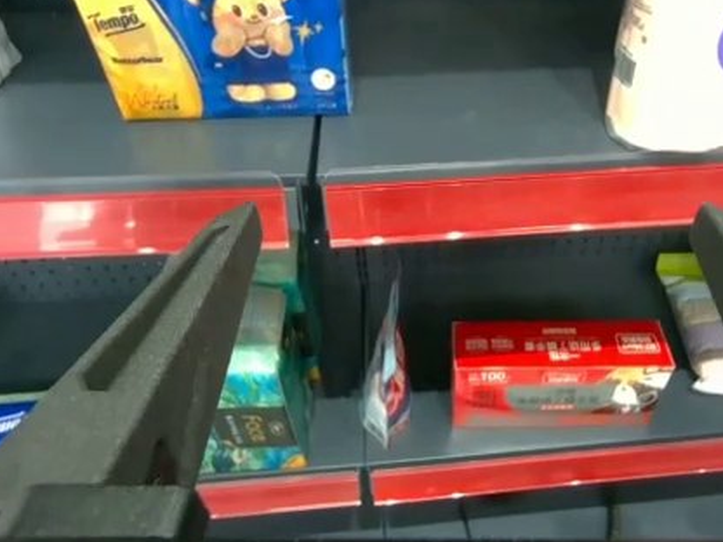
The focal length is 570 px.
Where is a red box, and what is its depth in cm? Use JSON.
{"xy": [548, 374], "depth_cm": 60.8}
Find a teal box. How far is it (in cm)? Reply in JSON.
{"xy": [258, 442], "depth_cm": 57.6}
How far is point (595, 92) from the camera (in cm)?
44.5
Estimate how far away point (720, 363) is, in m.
0.71
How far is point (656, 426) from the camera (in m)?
0.69
